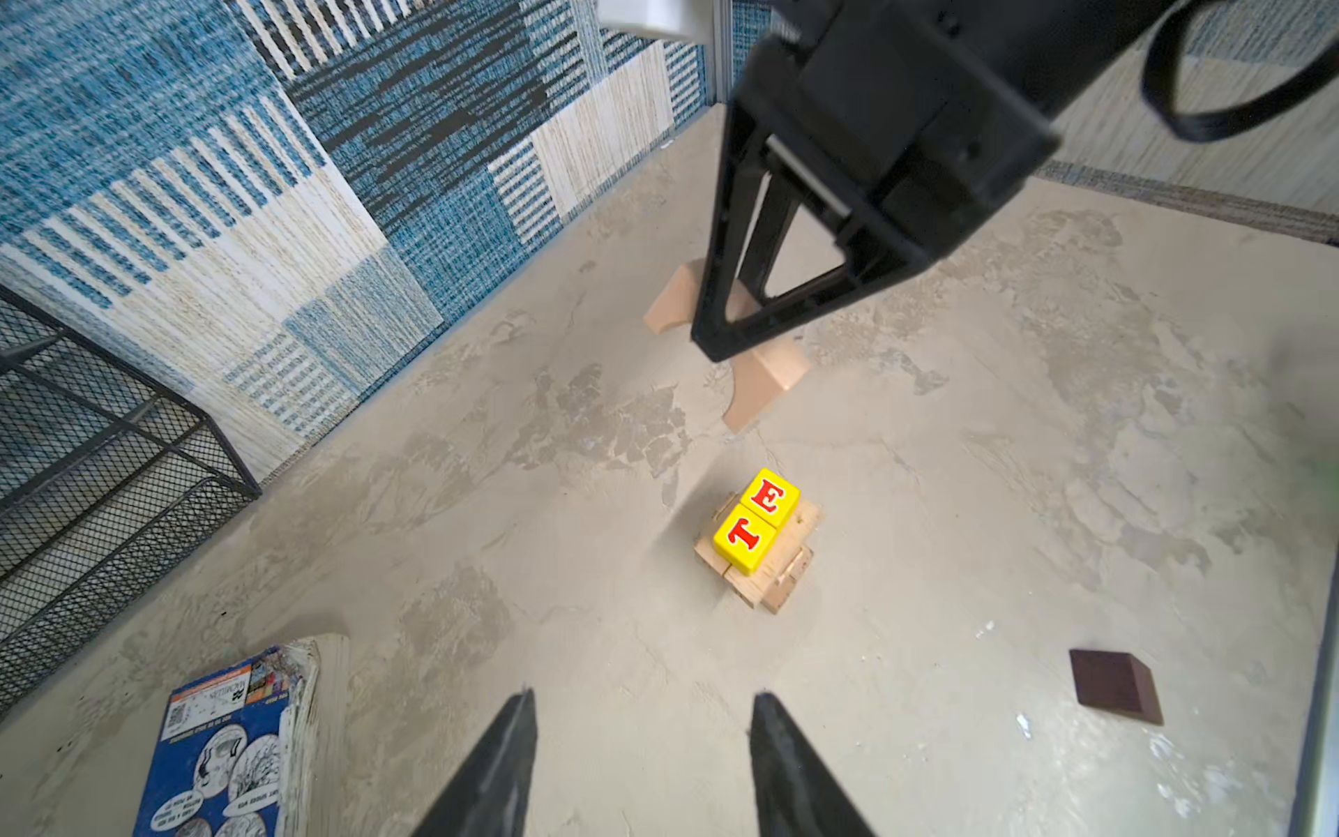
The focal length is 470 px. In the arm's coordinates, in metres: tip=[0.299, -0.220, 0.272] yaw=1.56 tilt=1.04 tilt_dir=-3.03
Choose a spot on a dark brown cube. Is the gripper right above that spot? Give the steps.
Dark brown cube: pixel (1113, 681)
Where the gripper would land: (720, 704)
Error right in the picture: about 0.230 m
Error up in the picture: about 0.006 m
Picture right, in the arm's axes = (cos(yaw), sin(yaw)) = (cos(1.56), sin(1.56)) = (0.011, 1.000)
Picture up, in the arm's axes = (-sin(yaw), cos(yaw)) = (-1.000, 0.011)
Move = error right * picture right + error up * picture up = 0.230 * (0.011, 1.000) + 0.006 * (-1.000, 0.011) = (-0.003, 0.230) m
New position = tip + move = (0.299, -0.220) + (-0.003, 0.230) = (0.296, 0.010) m
Distance to move = sqrt((-0.003)^2 + 0.230^2) = 0.230 m
Lined up (within 0.02 m)? 0.230 >= 0.02, so no
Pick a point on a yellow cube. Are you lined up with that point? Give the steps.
Yellow cube: pixel (746, 536)
Where the gripper would land: (720, 704)
Error right in the picture: about 0.029 m
Error up in the picture: about 0.082 m
Picture right, in the arm's axes = (cos(yaw), sin(yaw)) = (cos(1.56), sin(1.56)) = (0.011, 1.000)
Picture up, in the arm's axes = (-sin(yaw), cos(yaw)) = (-1.000, 0.011)
Move = error right * picture right + error up * picture up = 0.029 * (0.011, 1.000) + 0.082 * (-1.000, 0.011) = (-0.082, 0.030) m
New position = tip + move = (0.299, -0.220) + (-0.082, 0.030) = (0.217, -0.190) m
Distance to move = sqrt((-0.082)^2 + 0.030^2) = 0.087 m
Lined up (within 0.02 m)? 0.087 >= 0.02, so no
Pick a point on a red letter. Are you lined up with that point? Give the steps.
Red letter: pixel (769, 492)
Where the gripper would land: (720, 704)
Error right in the picture: about 0.047 m
Error up in the picture: about 0.109 m
Picture right, in the arm's axes = (cos(yaw), sin(yaw)) = (cos(1.56), sin(1.56)) = (0.011, 1.000)
Picture up, in the arm's axes = (-sin(yaw), cos(yaw)) = (-1.000, 0.011)
Move = error right * picture right + error up * picture up = 0.047 * (0.011, 1.000) + 0.109 * (-1.000, 0.011) = (-0.108, 0.048) m
New position = tip + move = (0.299, -0.220) + (-0.108, 0.048) = (0.191, -0.172) m
Distance to move = sqrt((-0.108)^2 + 0.048^2) = 0.118 m
Lined up (within 0.02 m)? 0.118 >= 0.02, so no
